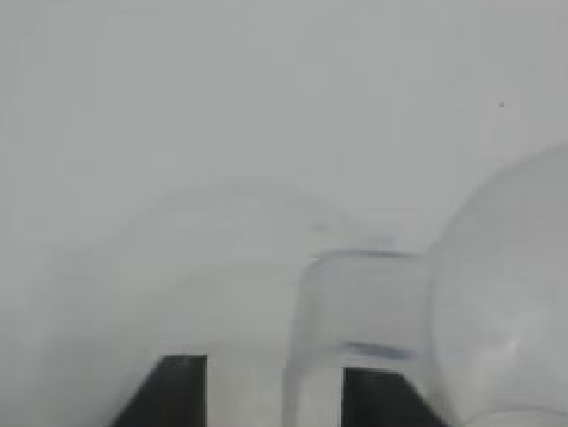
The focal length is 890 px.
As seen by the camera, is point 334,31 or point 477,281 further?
point 334,31

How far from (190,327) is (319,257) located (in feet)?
0.12

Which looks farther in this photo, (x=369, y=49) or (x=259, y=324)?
(x=369, y=49)

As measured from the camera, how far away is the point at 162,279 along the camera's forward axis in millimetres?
216

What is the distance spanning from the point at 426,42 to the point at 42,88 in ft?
0.38

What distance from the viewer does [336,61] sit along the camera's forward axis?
266 mm

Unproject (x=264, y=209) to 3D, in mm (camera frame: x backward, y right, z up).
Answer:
(-230, -5, 1)

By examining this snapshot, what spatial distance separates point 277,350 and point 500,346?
0.05 metres

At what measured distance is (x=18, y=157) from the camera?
245 mm

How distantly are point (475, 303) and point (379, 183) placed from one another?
0.142 feet

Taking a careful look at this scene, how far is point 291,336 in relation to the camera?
8.05 inches

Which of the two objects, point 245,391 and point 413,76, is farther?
point 413,76

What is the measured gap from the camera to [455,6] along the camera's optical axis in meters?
0.28

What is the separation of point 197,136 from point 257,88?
26mm

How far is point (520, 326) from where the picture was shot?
0.20 metres

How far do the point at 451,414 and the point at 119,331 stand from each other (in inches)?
3.04

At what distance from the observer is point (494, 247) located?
220 millimetres

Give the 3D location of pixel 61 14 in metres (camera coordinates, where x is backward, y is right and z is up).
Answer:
(-0.286, -0.072, 0.064)

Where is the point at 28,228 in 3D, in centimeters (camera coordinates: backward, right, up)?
(-22.8, -6.5, -0.4)

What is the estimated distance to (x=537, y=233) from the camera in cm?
22.2

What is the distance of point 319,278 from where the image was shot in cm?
21.5
